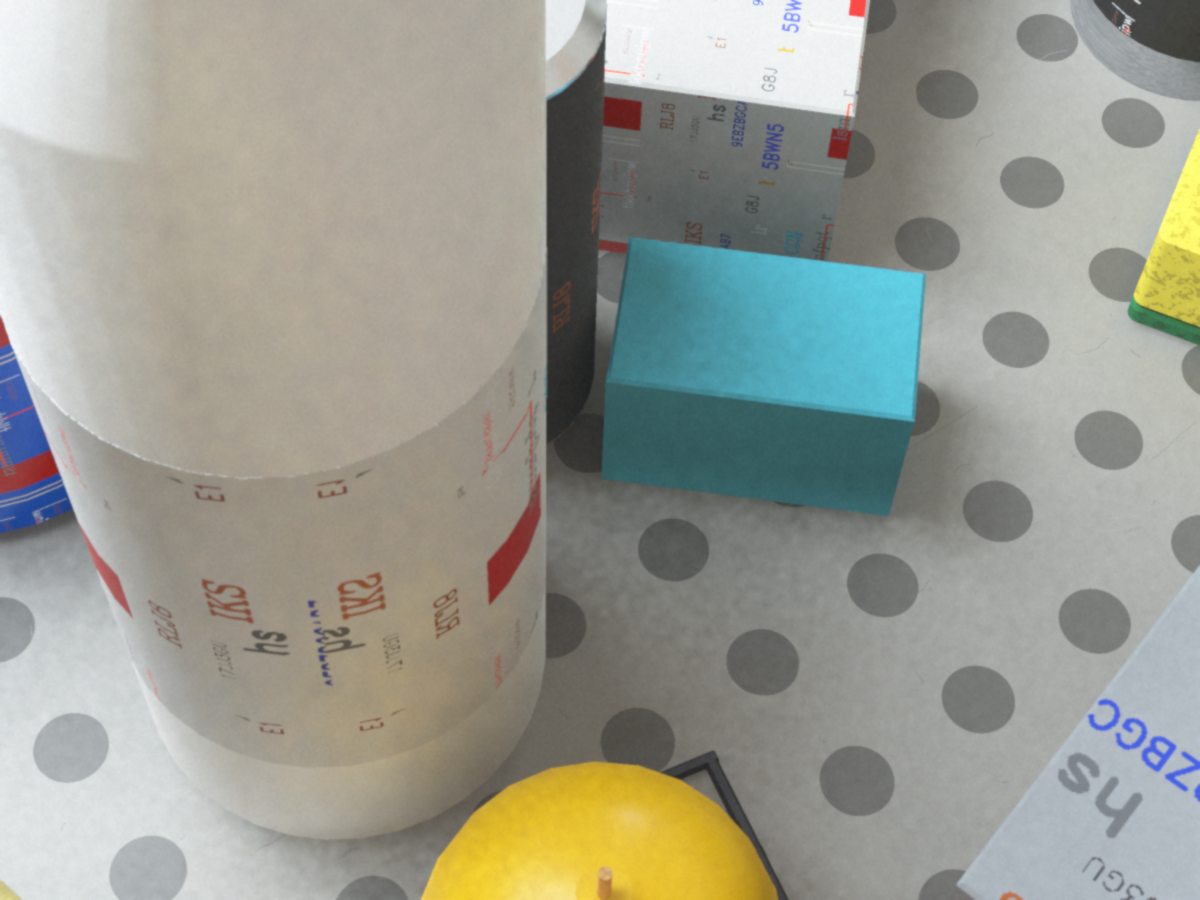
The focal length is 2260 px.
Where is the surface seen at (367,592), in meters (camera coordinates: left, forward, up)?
(0.039, 0.380, -0.024)

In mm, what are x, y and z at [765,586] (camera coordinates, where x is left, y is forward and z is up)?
(-37, 507, -31)

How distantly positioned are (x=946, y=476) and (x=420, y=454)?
20.3 centimetres

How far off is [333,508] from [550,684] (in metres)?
0.151

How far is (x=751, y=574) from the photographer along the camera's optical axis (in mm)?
509

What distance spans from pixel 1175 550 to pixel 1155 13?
138 mm

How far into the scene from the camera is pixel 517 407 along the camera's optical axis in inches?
14.61

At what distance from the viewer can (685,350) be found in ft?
1.595

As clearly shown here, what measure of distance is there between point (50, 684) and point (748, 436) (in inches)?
6.35

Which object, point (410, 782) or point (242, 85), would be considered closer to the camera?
point (242, 85)

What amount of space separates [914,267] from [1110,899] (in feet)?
0.707

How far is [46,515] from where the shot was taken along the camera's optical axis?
0.503 m

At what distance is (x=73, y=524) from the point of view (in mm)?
511

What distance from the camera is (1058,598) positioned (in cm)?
50.7

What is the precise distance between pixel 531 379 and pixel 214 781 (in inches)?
5.48

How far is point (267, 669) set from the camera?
0.402 meters

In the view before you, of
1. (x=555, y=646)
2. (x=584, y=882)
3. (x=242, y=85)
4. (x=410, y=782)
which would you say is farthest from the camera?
(x=555, y=646)

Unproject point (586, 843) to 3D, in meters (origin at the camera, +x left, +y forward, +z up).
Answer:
(0.002, 0.409, -0.071)

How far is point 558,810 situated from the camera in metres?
0.415

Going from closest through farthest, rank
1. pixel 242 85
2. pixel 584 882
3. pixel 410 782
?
pixel 242 85 < pixel 584 882 < pixel 410 782

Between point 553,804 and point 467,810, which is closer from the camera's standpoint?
point 553,804

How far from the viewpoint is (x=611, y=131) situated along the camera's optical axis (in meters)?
0.511

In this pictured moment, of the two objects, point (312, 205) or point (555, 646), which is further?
point (555, 646)
